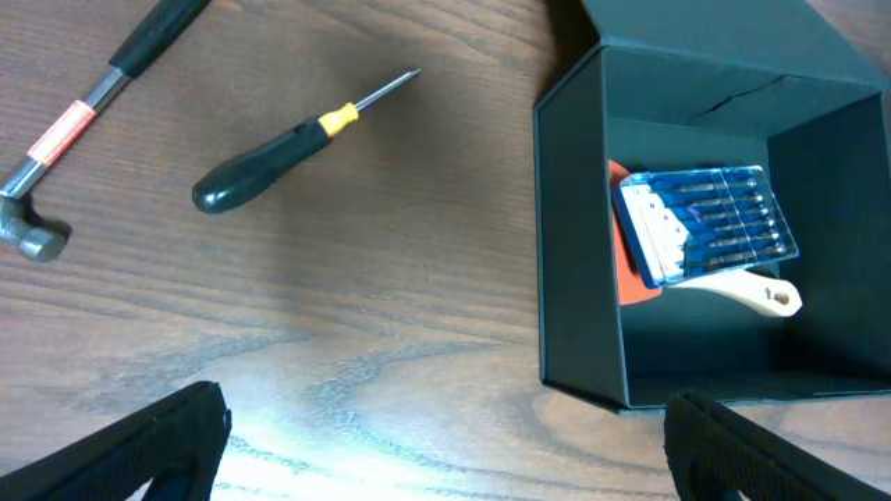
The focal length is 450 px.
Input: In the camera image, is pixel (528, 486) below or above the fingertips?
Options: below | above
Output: below
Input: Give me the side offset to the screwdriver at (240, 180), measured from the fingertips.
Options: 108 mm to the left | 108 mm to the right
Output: 108 mm to the left
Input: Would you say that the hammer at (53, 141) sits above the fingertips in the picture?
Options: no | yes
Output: yes
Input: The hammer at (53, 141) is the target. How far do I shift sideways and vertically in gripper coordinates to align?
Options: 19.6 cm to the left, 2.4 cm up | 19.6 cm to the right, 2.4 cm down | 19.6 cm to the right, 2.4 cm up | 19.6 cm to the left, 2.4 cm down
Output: 19.6 cm to the left, 2.4 cm up
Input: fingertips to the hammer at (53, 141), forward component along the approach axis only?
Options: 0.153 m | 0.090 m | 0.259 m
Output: 0.153 m
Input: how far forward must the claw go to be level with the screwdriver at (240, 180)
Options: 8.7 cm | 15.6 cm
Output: 15.6 cm
